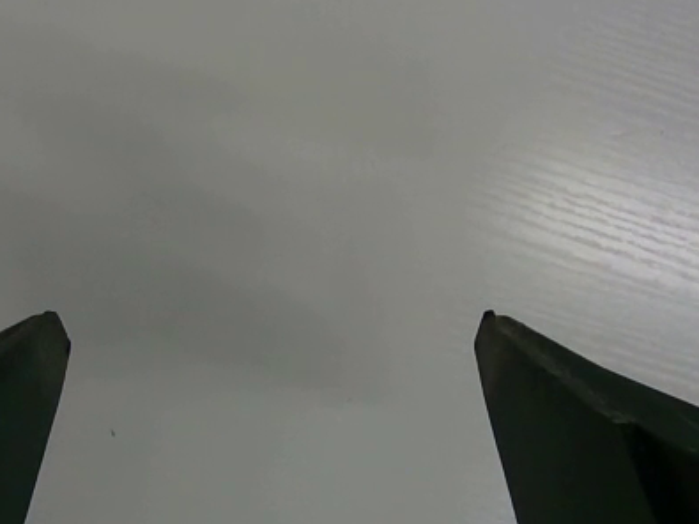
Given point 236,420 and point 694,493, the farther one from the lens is point 236,420.
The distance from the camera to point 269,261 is 0.288 metres.
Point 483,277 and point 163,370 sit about 0.141 metres from each other.
